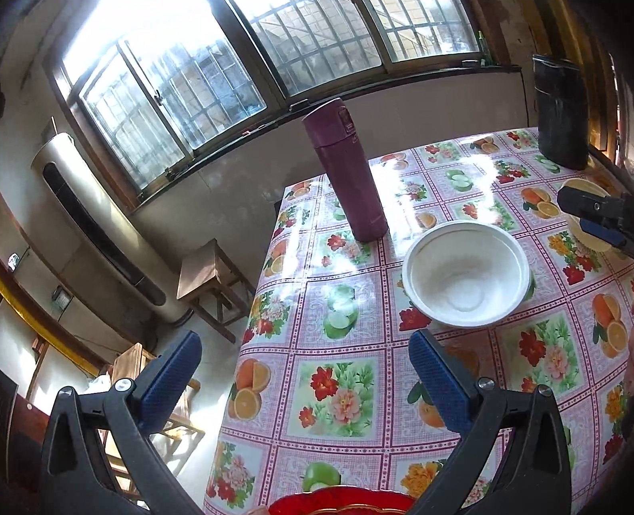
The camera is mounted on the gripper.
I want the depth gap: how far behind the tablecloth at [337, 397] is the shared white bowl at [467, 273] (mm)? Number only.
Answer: 37
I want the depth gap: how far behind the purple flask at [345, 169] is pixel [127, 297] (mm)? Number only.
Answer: 1212
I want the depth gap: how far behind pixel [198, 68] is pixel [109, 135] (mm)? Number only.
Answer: 221
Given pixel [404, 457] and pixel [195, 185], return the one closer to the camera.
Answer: pixel [404, 457]
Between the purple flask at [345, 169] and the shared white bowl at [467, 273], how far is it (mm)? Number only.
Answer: 213
